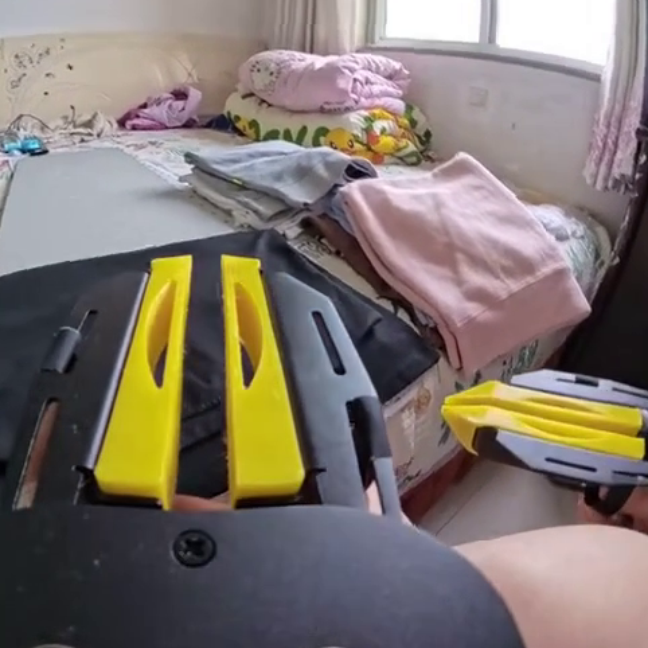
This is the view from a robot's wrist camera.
> From the camera's point of view, which is nearer: point (x=460, y=211) or point (x=62, y=148)?
Point (x=460, y=211).
> Quick one: depth of point (x=10, y=66)? Use m.
1.33 m.
> Tell me the distance from the viewpoint to point (x=71, y=120). Use m.
1.60 m.
> Which is farther from the spot the photo was taken from, point (x=147, y=108) or point (x=47, y=276)?
Point (x=147, y=108).
> How far into the scene is point (x=57, y=100), counting from the camera? Use m.
1.63 m.
> In the actual world, point (x=10, y=66) is how far from point (x=147, y=108)? Use m.
0.96 m.
> how far away is point (x=57, y=100) from point (x=460, y=211)
Use m.
2.39 m.
> Could you tell me how far apart point (x=47, y=276) and point (x=62, y=148) really are? Use m.
1.56 m.
